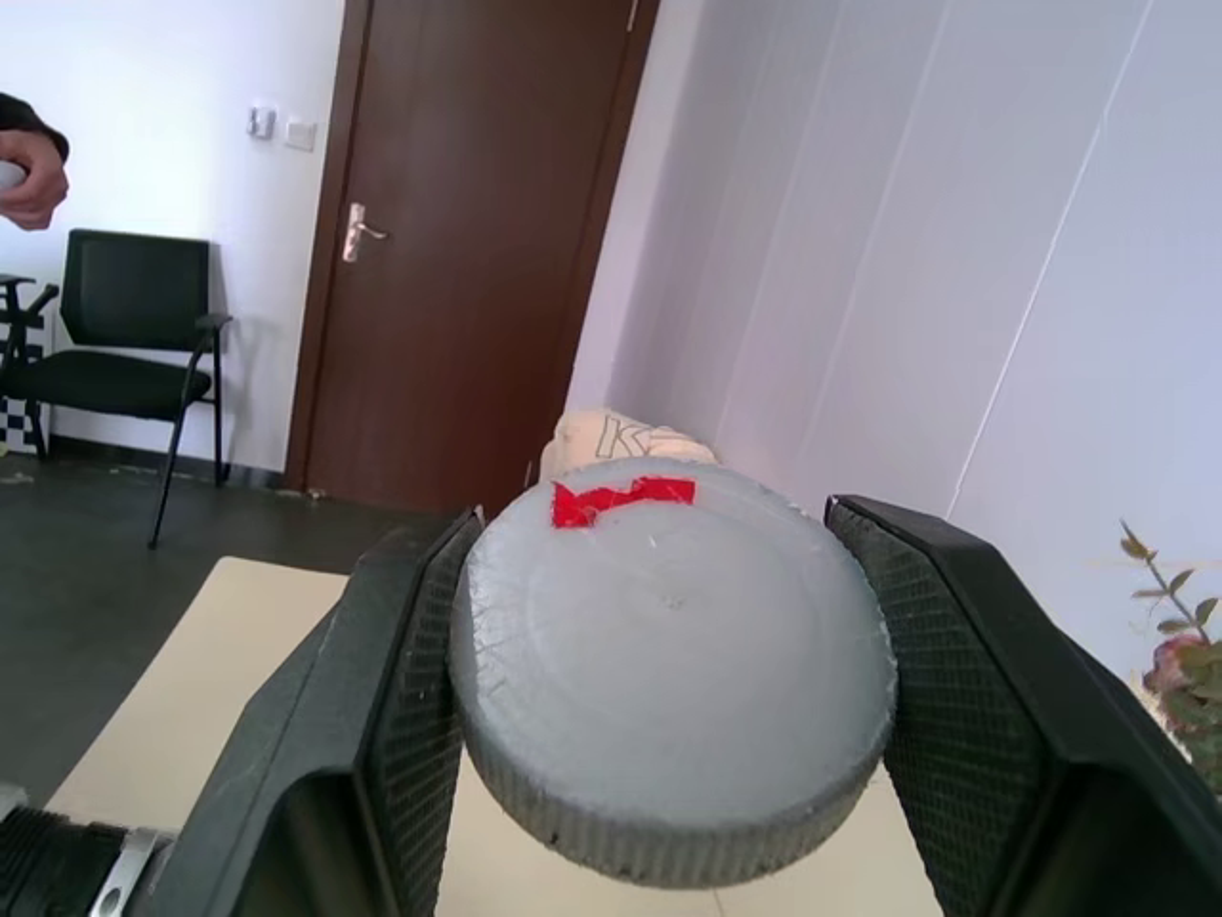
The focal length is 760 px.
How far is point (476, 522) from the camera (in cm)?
9.6
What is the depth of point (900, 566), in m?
0.083
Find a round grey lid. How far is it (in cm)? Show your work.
Position in the image: (673, 669)
Opposite edges: (451, 672), (894, 672)
Apparent span = 894 - 451 = 443 px
Physical span: about 4.5 cm
Depth = focal length * physical span / apparent span = 760 * 4.5 / 443 = 7.7 cm
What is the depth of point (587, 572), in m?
0.081
